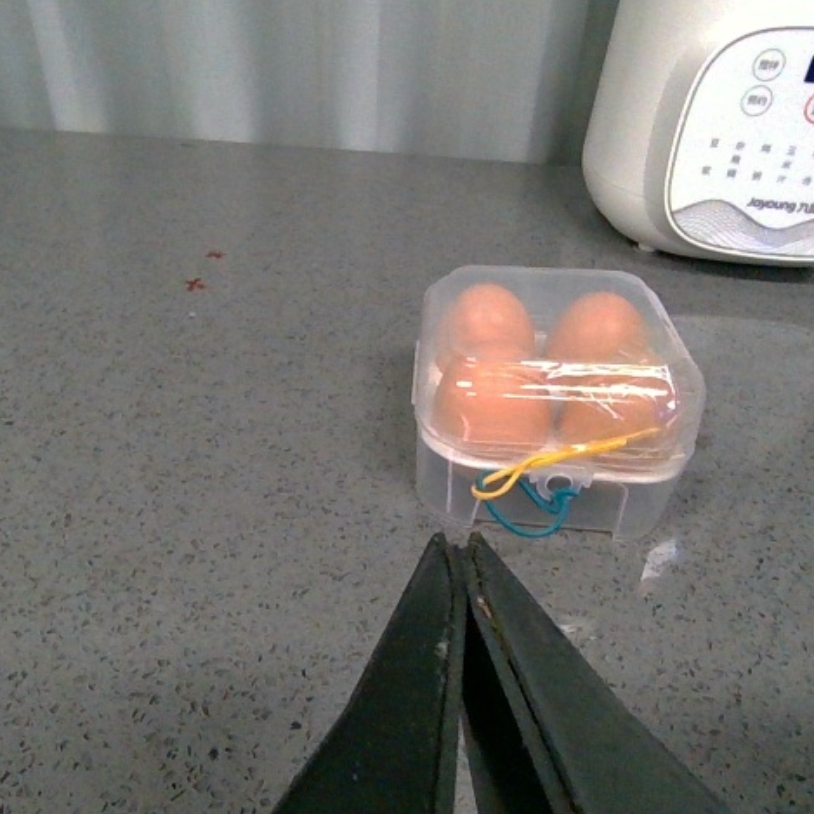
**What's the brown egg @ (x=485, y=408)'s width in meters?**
0.039 m

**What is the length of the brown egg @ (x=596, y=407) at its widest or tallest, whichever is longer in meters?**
0.037 m

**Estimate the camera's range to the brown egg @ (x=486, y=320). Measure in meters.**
0.272 m

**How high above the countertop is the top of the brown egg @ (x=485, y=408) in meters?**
0.058 m

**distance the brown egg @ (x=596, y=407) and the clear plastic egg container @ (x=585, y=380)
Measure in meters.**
0.009 m

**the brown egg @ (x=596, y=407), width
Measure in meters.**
0.020 m

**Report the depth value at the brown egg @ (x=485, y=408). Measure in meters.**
0.232 m

